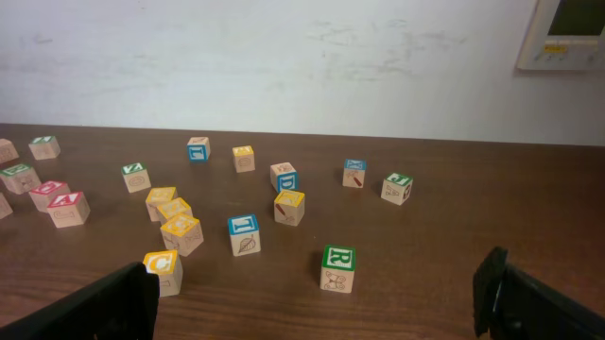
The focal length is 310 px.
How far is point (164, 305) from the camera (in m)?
0.280
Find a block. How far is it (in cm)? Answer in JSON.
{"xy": [338, 255], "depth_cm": 29.5}
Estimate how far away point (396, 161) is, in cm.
53.9
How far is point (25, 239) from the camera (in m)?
0.355
